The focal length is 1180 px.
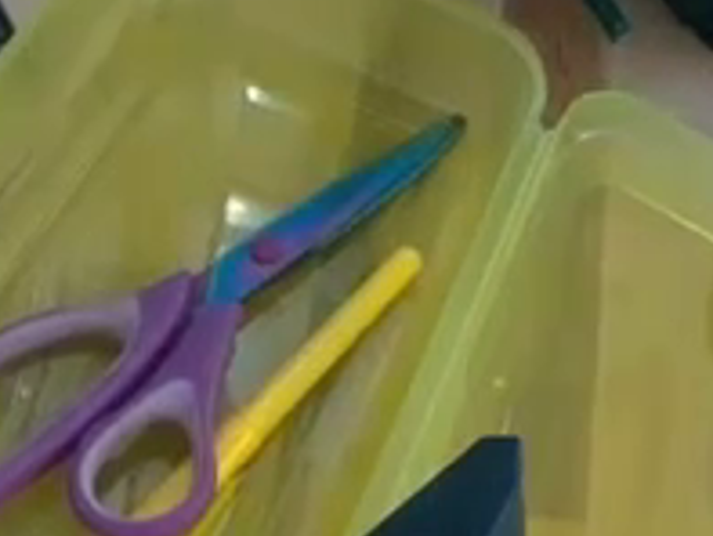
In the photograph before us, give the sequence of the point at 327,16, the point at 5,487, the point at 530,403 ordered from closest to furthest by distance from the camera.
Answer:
the point at 5,487
the point at 530,403
the point at 327,16

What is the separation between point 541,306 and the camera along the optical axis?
1.187ft

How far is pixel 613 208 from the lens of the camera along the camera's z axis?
38.7 cm

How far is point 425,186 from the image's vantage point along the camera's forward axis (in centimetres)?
37.6

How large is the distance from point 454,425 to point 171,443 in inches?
2.93

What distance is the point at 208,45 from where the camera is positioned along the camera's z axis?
1.283 feet

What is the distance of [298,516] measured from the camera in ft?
1.025

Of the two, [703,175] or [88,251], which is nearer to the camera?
[88,251]

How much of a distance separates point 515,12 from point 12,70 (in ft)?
0.592

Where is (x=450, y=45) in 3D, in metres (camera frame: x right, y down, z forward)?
(0.032, -0.073, 0.388)

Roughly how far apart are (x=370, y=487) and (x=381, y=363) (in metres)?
0.055

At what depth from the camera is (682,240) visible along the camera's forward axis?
1.267ft

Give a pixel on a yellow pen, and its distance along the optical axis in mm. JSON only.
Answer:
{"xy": [266, 407], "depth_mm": 318}

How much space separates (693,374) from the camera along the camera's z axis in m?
0.358

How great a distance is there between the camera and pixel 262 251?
34.4 centimetres

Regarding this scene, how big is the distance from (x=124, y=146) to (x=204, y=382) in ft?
0.285

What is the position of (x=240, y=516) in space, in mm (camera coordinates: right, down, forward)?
(-28, 64, 310)

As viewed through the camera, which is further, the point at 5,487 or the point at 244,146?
the point at 244,146
